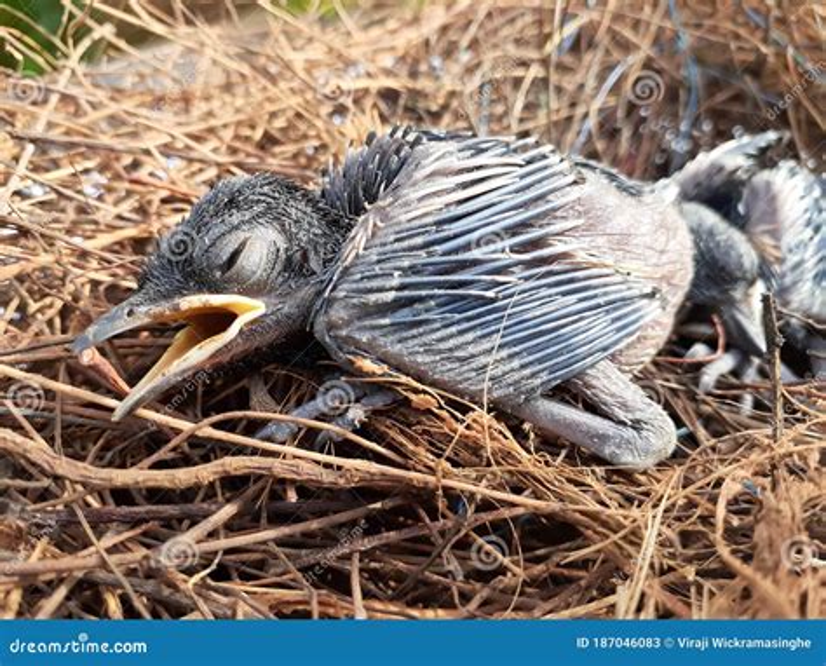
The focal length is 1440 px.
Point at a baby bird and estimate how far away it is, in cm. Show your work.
Location: (436, 281)
Edge pixels: (148, 260), (682, 297)
Apparent size = √((682 - 148)² + (297 - 260)²) = 535 px
Actual size ≈ 7.4 cm
Depth = focal length × actual size / apparent size = 1440 × 7.4 / 535 = 19.9 cm
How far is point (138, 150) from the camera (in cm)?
23.7
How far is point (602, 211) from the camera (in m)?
0.209
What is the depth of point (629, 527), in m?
0.186
